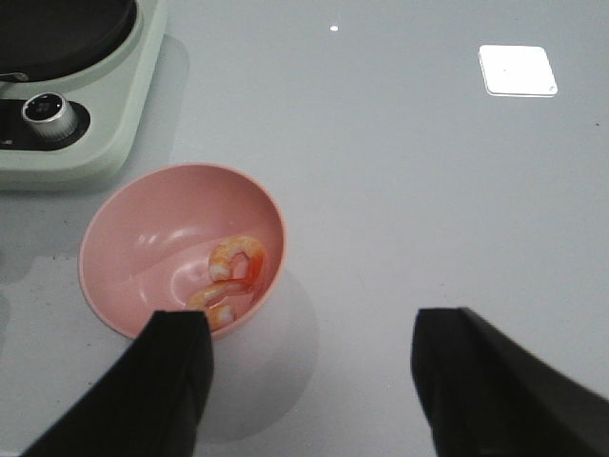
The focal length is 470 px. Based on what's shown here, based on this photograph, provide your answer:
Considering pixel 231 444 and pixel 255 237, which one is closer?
pixel 231 444

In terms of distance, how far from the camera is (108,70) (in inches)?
15.57

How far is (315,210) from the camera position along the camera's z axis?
15.44 inches

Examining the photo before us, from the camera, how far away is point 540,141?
0.430m

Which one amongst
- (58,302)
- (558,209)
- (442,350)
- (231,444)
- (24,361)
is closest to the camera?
(442,350)

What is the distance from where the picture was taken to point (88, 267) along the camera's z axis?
0.307m

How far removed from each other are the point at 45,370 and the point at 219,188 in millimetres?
173

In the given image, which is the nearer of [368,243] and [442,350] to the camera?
[442,350]

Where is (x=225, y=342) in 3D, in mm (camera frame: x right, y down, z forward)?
(-55, 89, 335)

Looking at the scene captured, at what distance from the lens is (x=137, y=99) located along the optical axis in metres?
0.390

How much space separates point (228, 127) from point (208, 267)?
14.9 centimetres

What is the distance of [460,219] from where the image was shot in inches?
15.24

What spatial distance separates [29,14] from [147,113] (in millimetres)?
137

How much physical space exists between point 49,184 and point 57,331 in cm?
11.0

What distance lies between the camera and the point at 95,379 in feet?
1.058

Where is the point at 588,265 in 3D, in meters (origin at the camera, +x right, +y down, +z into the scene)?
(0.221, 0.037, 0.364)

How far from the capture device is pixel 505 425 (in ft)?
0.257

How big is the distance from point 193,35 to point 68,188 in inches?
9.18

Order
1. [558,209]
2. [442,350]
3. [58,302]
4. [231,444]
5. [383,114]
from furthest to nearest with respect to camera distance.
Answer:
[383,114]
[558,209]
[58,302]
[231,444]
[442,350]

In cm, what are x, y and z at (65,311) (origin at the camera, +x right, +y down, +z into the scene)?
(-17.4, 6.9, 34.7)

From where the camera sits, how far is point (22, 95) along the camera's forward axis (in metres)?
0.379

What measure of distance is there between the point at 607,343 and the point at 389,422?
0.166 m

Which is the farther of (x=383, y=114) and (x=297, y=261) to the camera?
(x=383, y=114)
